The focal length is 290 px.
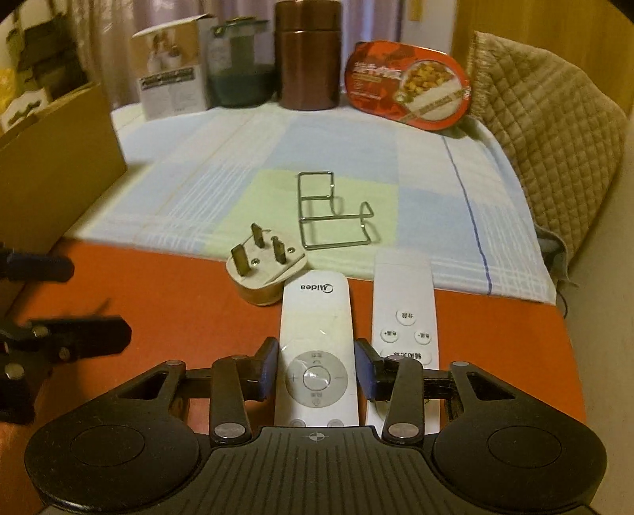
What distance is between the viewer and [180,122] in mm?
422

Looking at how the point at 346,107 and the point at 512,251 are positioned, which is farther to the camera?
the point at 346,107

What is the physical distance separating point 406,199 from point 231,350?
208 millimetres

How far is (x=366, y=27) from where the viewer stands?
951 mm

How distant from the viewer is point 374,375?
0.319 ft

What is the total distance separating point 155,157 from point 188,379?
367 mm

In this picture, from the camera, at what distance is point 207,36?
0.354 m

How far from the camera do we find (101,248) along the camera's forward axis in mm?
228

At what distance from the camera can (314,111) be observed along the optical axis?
1.413 ft

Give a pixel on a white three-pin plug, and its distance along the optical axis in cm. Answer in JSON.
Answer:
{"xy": [266, 273], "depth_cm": 18.6}

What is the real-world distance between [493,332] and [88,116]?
0.442 meters

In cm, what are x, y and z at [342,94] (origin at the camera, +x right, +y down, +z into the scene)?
(5.0, -34.1, 48.7)

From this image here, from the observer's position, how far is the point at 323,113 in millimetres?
423

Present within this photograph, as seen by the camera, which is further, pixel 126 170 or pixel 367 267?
pixel 126 170

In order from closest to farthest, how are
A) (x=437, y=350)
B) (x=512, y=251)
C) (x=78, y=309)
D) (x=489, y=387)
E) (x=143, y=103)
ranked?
(x=489, y=387) < (x=437, y=350) < (x=78, y=309) < (x=512, y=251) < (x=143, y=103)

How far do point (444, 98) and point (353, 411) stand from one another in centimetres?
42.2

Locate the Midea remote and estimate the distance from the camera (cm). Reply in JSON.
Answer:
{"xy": [316, 317], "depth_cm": 17.1}

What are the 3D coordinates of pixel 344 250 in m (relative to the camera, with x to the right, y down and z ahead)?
(0.022, -0.018, 0.224)

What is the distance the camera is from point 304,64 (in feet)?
1.239

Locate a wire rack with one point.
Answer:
(333,216)
